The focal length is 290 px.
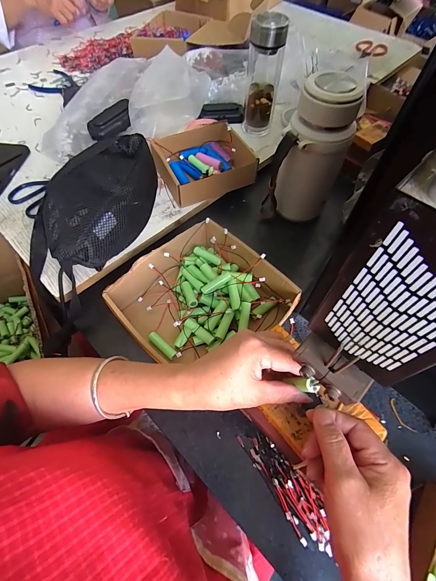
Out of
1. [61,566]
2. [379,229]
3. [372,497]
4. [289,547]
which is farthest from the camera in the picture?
[289,547]

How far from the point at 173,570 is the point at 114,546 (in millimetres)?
53

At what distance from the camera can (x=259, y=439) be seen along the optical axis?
0.359 meters

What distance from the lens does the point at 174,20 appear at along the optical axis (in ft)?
2.701

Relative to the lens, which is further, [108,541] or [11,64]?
[11,64]

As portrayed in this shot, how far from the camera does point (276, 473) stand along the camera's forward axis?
1.106 feet

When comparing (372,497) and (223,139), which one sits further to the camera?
(223,139)

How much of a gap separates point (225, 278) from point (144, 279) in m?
0.126

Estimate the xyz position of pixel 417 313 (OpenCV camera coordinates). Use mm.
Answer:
(96, 11, 138)

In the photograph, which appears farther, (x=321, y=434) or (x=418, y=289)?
(x=321, y=434)

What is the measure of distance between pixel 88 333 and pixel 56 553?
32.1 centimetres

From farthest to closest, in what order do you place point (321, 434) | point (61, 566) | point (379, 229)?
point (321, 434)
point (61, 566)
point (379, 229)

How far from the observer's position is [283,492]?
329 mm

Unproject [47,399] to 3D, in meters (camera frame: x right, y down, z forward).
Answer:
(-0.162, 0.103, 0.272)

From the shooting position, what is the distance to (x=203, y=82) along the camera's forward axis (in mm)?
601

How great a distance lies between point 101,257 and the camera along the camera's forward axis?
41.1 cm

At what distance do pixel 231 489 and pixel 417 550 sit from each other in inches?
7.48

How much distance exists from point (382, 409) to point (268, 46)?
0.603 metres

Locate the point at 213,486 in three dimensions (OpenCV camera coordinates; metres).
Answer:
(-0.006, 0.230, 0.338)

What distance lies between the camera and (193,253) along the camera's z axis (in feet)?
1.580

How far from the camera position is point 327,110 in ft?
1.264

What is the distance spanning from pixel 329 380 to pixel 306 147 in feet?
1.119

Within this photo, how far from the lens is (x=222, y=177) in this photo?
510mm
